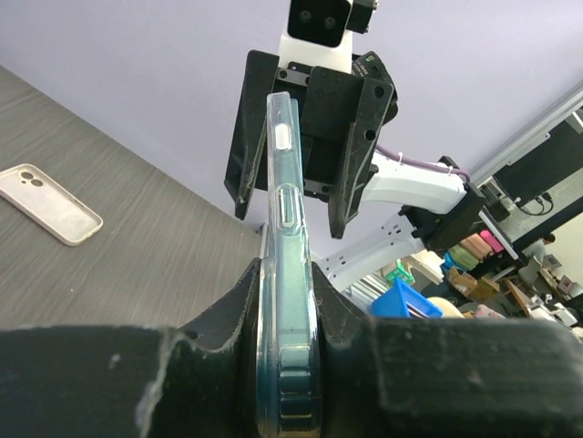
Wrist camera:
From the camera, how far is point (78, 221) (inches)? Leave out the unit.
22
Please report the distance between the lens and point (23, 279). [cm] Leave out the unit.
45
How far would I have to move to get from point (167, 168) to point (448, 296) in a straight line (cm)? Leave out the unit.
344
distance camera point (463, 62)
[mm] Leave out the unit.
695
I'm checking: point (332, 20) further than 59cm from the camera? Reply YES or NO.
NO
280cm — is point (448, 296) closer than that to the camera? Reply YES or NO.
NO
